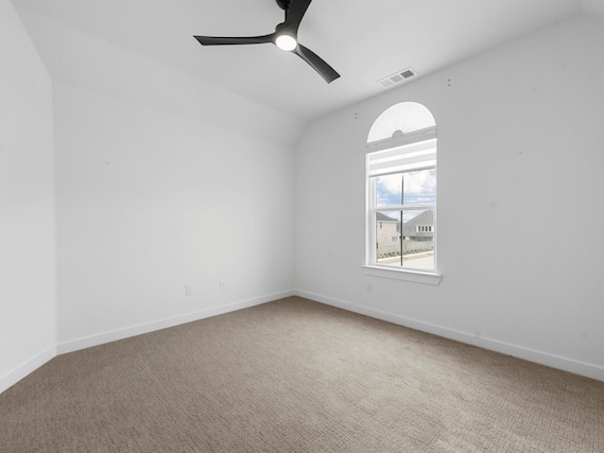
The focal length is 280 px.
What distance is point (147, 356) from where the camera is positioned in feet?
8.38

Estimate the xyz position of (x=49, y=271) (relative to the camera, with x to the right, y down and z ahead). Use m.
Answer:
(-2.22, 0.39, 2.55)

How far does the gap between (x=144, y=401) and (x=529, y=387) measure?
268 cm

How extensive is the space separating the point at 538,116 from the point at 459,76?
0.83 metres

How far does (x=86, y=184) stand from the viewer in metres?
2.78

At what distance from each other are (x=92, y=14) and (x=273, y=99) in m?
1.84

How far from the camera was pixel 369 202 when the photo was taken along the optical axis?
3622 mm

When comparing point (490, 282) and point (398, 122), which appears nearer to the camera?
point (490, 282)

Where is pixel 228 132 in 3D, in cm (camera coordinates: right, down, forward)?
(-98, -128, 380)

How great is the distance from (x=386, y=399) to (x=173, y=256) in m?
2.70

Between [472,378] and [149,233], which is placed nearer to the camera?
[472,378]

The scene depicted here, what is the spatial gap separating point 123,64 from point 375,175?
9.50 ft

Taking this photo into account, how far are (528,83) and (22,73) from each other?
412 centimetres

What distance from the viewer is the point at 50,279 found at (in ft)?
8.39

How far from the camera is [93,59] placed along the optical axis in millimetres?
2578

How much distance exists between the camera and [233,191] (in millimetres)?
3876

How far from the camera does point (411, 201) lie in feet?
10.6

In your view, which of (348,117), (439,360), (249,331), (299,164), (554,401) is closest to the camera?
(554,401)

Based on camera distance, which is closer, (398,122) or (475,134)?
(475,134)

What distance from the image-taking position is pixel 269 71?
2.92 meters

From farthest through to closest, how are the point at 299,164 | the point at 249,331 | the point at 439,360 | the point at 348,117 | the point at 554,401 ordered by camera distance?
the point at 299,164 > the point at 348,117 > the point at 249,331 > the point at 439,360 > the point at 554,401

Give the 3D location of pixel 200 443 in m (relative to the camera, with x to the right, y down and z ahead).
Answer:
(-0.54, 1.17, 1.52)

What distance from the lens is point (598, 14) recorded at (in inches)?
75.3
